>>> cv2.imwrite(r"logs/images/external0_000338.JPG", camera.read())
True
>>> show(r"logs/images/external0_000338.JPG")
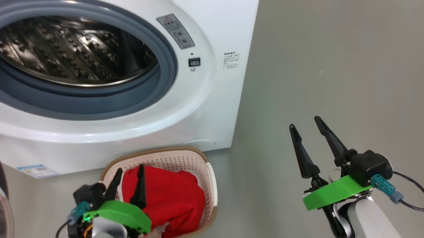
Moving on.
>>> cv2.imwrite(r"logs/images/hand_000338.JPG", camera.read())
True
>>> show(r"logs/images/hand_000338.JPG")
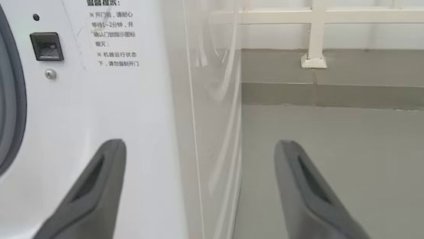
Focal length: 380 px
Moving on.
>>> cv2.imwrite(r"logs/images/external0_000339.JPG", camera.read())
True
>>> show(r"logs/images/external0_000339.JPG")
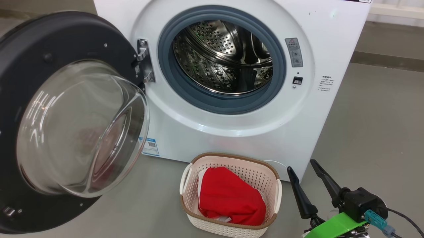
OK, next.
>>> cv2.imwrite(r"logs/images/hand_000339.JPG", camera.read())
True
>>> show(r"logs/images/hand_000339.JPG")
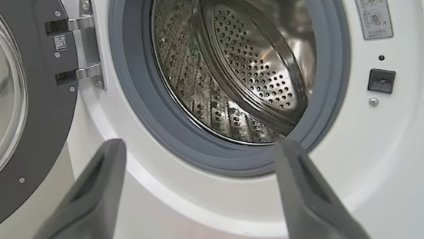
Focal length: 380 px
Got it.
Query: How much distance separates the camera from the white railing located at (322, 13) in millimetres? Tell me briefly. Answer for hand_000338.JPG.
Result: About 1128 mm.
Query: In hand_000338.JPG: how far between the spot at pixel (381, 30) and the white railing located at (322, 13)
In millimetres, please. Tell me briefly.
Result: Close to 281 mm.
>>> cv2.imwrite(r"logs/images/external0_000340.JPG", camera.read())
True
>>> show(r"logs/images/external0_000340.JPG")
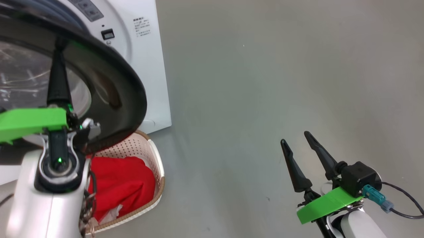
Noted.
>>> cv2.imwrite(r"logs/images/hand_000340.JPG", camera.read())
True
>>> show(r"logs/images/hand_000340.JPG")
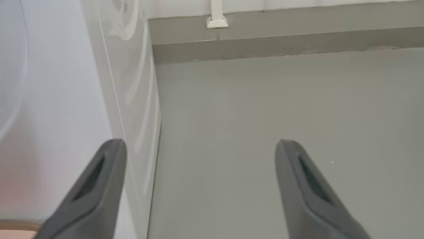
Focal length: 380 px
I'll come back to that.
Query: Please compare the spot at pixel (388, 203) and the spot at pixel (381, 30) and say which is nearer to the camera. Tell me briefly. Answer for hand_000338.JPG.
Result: The nearer one is the spot at pixel (388, 203).
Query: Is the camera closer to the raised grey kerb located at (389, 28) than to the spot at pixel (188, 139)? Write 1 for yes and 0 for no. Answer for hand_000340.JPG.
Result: 0
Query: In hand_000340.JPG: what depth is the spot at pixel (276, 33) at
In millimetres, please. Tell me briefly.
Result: 1308 mm from the camera.
